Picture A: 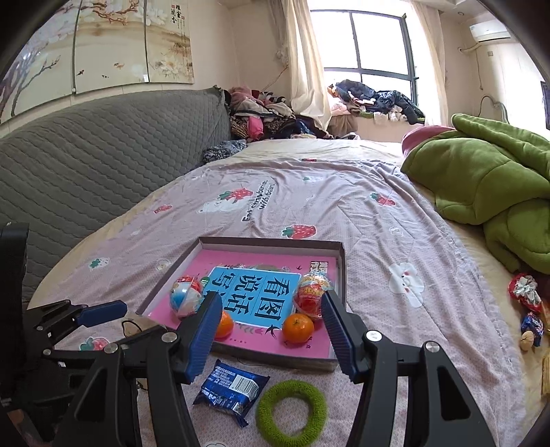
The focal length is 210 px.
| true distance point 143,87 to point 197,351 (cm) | 161.9 |
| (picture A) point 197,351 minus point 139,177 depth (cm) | -76.9 |
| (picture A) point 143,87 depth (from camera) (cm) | 93.8 |
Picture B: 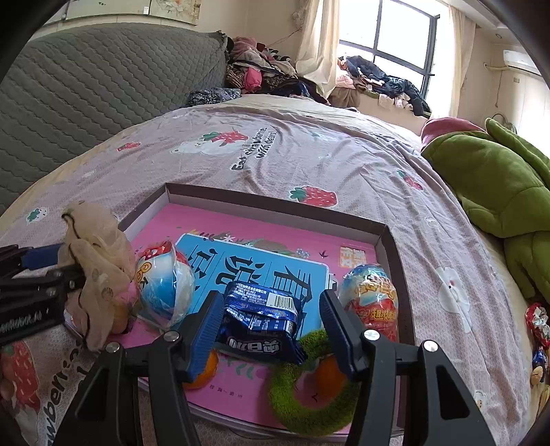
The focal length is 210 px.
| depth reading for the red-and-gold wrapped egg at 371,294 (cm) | 13.3 |
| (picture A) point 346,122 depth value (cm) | 220.6 |
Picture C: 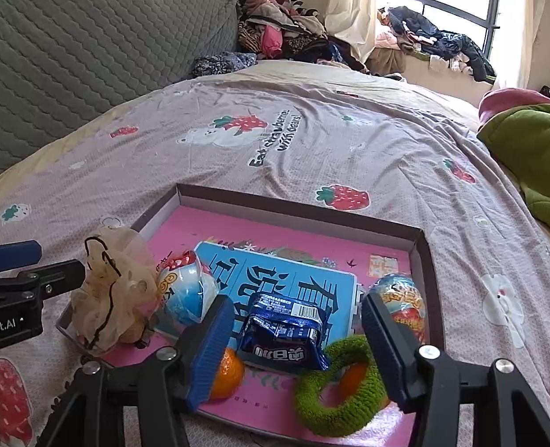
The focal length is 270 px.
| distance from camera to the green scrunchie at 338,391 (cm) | 16.4 |
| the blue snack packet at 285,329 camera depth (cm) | 16.9 |
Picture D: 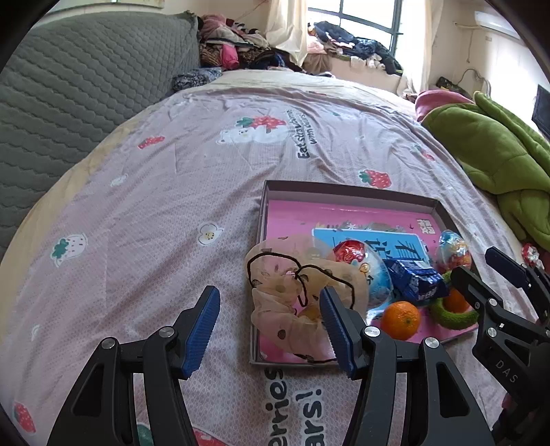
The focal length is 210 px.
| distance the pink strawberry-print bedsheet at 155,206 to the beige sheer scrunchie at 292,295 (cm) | 23.5 |
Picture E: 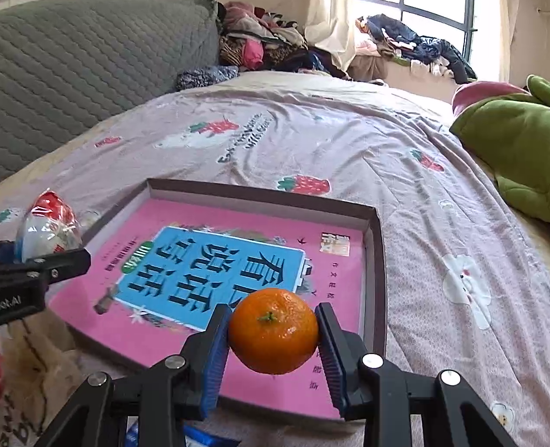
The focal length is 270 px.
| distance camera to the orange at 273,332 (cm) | 9.4 |
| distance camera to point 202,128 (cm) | 54.6 |
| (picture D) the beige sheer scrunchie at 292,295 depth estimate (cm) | 15.4 |
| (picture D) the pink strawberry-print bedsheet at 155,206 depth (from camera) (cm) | 27.2 |
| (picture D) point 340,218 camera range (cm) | 27.7 |
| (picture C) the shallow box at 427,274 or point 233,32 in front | shallow box at 427,274 |
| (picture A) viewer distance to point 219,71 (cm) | 171.4 |
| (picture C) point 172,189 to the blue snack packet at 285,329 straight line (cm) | 22.8 |
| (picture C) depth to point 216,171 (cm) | 39.7 |
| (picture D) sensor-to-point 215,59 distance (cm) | 111.8 |
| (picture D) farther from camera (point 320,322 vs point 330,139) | point 330,139 |
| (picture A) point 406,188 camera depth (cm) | 53.5 |
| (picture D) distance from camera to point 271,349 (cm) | 16.5 |
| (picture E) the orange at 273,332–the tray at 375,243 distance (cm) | 18.6 |
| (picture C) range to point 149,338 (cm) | 19.4 |
